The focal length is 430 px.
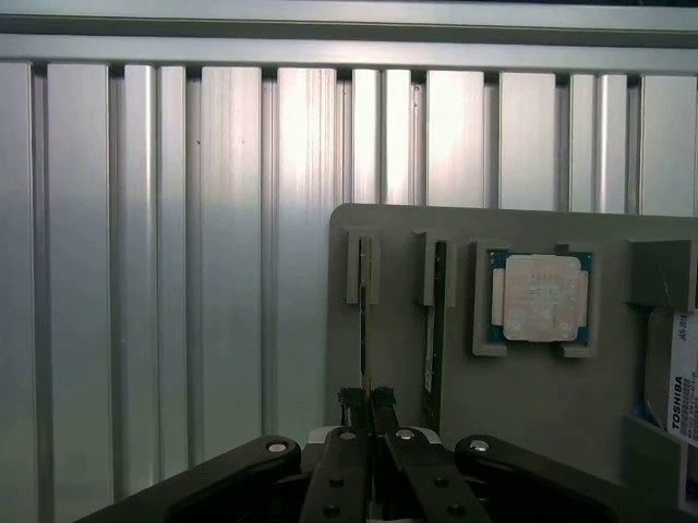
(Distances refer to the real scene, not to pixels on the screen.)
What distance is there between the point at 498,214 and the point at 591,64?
10.0cm

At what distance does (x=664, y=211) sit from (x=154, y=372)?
29.2 cm

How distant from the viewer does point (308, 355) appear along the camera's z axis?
0.750 feet

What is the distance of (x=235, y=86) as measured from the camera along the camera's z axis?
0.23 metres

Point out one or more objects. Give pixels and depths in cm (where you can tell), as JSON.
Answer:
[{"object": "hard drive", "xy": [678, 393], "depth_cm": 19.9}, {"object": "ram", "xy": [365, 311]}, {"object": "expansion card", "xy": [436, 328], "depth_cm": 20.6}, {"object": "processor", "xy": [540, 298], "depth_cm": 21.2}]

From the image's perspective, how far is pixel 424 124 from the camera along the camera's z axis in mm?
234

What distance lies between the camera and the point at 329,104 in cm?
22.9

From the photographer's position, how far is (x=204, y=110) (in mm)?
227

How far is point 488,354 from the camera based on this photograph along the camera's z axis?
0.704ft

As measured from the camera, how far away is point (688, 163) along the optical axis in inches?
9.30

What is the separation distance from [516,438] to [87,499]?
0.23 meters

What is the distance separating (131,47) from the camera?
8.84 inches

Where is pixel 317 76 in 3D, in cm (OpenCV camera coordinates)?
(-1.6, -10.2, 22.9)

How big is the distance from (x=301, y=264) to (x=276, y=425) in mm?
87

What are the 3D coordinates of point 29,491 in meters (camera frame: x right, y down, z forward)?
(-0.169, 0.120, 0.226)
